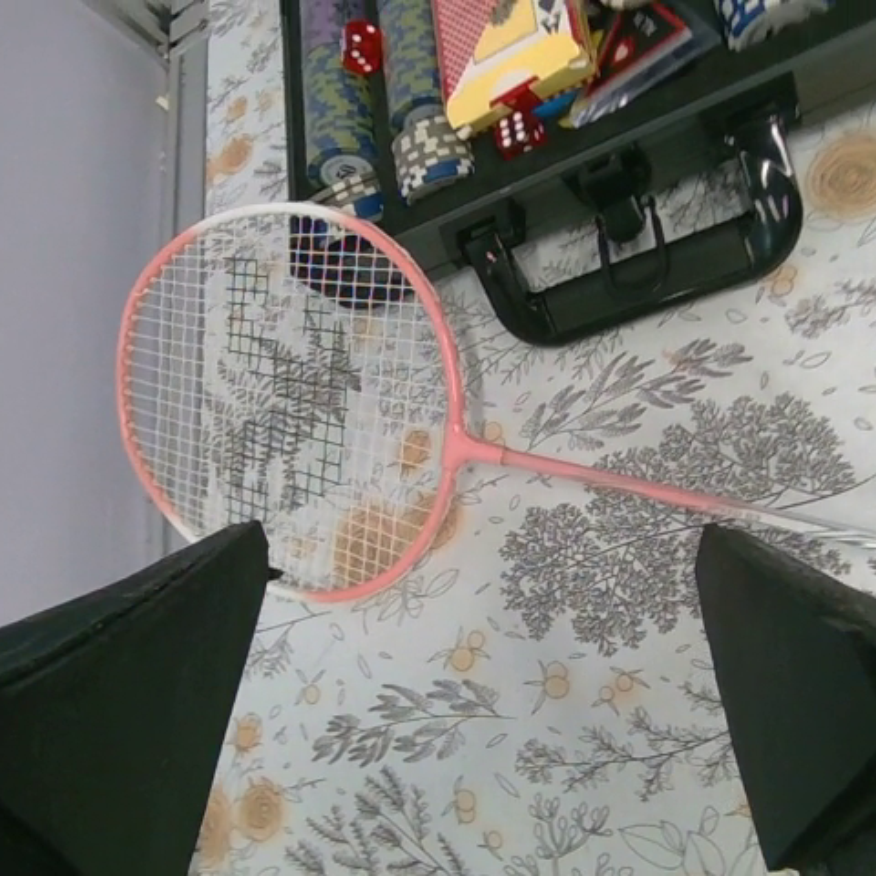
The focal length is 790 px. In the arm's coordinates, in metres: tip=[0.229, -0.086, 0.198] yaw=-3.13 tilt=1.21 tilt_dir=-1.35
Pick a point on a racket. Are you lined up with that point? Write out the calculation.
Racket: pixel (289, 378)
Spot straight below the gripper: (706, 614)
Offset right in the picture ≈ -0.229 m
Offset up in the picture ≈ 0.140 m
Picture right, in the arm's axes = (cos(yaw), sin(yaw)) = (cos(-3.13), sin(-3.13)) = (-1.000, -0.012)
Picture up, in the arm's axes = (-sin(yaw), cos(yaw)) = (0.012, -1.000)
Move = offset right * picture right + offset up * picture up = -0.229 * (-1.000, -0.012) + 0.140 * (0.012, -1.000) = (0.231, -0.137) m
Goal = tip + move = (0.229, -0.086) + (0.231, -0.137) = (0.460, -0.223) m
Distance to move = sqrt(0.231^2 + (-0.137)^2) = 0.269 m
Lined up (within 0.02 m)? 0.269 >= 0.02, so no
